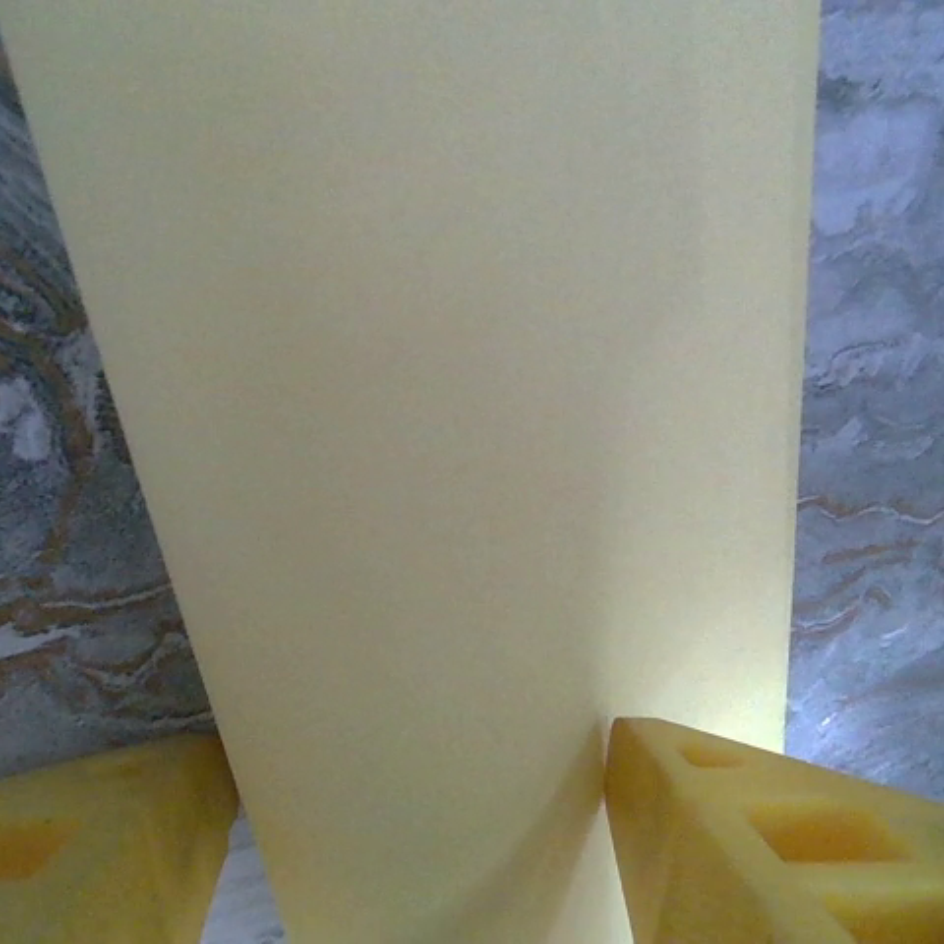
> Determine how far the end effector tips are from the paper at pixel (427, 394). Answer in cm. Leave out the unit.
4.7
